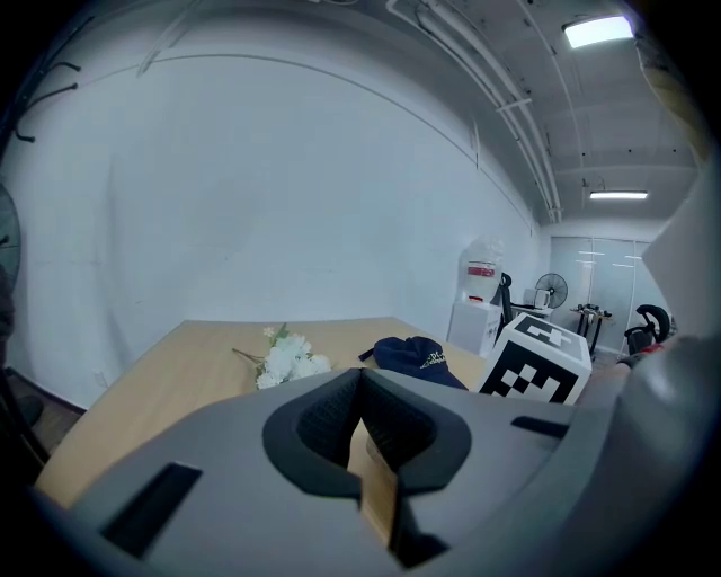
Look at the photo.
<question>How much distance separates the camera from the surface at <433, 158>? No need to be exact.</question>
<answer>I'd say 43 inches.</answer>
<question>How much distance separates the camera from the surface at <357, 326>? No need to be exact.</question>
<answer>I'd say 31 inches.</answer>
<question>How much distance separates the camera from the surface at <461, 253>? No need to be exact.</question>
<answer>I'd say 52 inches.</answer>
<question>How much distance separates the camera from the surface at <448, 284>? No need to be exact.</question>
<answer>I'd say 51 inches.</answer>
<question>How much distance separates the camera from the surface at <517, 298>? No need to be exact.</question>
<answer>I'd say 93 inches.</answer>
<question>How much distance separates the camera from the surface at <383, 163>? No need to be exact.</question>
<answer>I'd say 35 inches.</answer>
